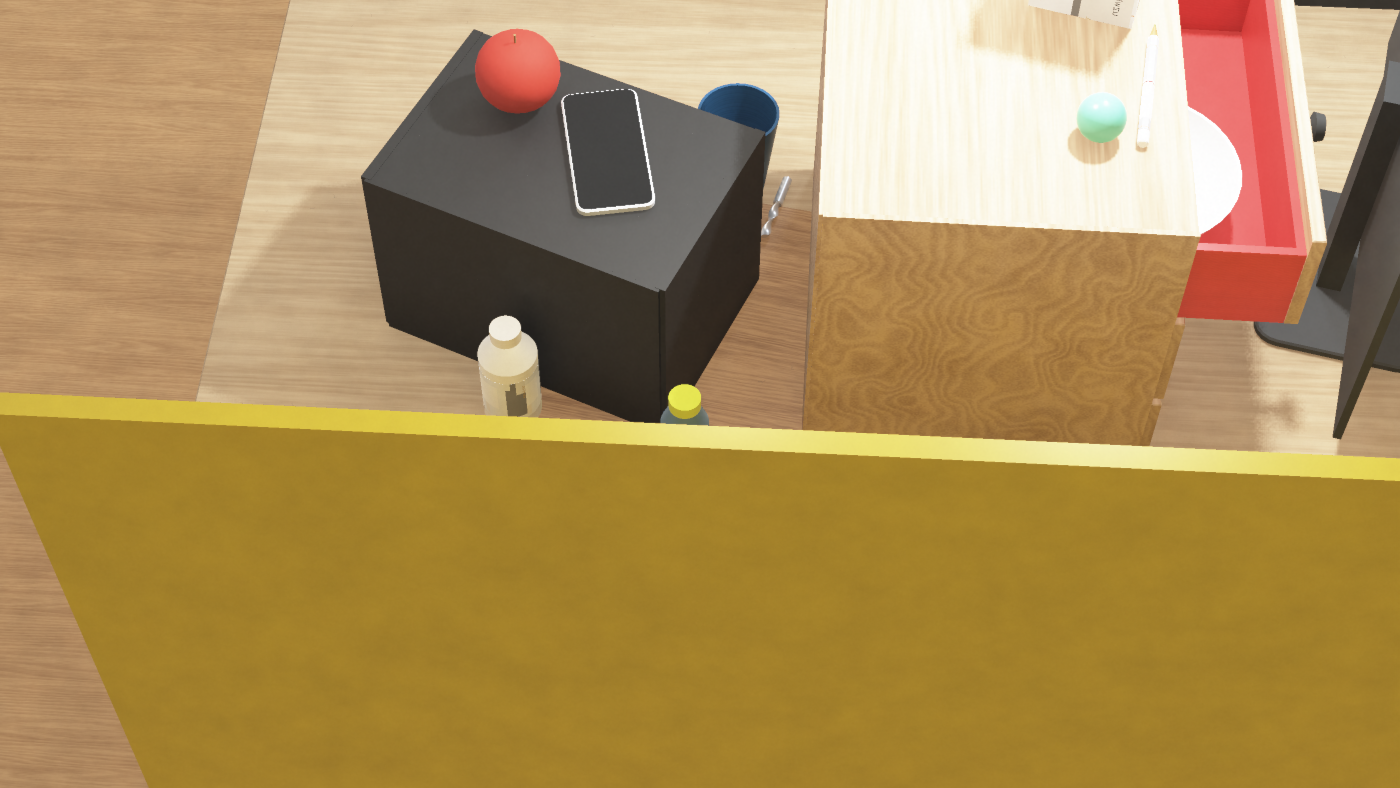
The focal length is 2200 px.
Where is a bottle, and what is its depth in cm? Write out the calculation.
Position in the image: (509, 371)
Opposite edges: (479, 370), (538, 365)
Apparent size = sqrt((538 - 479)**2 + (370 - 365)**2) = 59 px
True size ~ 5.7 cm
Depth = focal length * true size / apparent size = 2200 * 5.7 / 59 = 212.5 cm
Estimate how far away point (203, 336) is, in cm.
340.2
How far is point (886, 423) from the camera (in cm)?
206.2
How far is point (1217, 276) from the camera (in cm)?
187.7
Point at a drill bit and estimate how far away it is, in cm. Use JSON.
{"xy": [776, 205], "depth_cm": 231.1}
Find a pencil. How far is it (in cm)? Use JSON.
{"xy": [1148, 89], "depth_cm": 190.9}
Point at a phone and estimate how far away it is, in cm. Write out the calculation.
Position in the image: (607, 152)
Opposite edges: (569, 157), (645, 146)
Apparent size = sqrt((645 - 569)**2 + (157 - 146)**2) = 77 px
True size ~ 7.1 cm
Depth = focal length * true size / apparent size = 2200 * 7.1 / 77 = 202.9 cm
